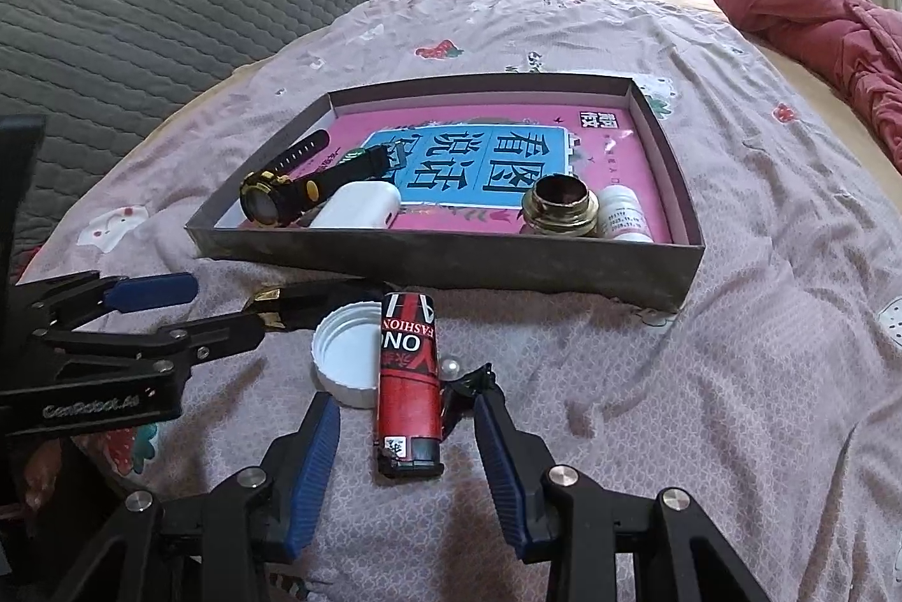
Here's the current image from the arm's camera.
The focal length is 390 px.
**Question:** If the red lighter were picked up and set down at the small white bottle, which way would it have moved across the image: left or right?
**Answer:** right

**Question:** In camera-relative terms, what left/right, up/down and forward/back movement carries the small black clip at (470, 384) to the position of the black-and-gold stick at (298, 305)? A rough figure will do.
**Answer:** left by 3 in, up by 1 in, forward by 2 in

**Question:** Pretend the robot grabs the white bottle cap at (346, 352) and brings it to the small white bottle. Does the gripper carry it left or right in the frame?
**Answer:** right

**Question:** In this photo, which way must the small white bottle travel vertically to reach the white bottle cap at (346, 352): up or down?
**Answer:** down

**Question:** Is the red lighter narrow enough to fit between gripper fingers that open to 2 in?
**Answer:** yes

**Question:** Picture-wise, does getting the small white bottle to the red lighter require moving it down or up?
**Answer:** down

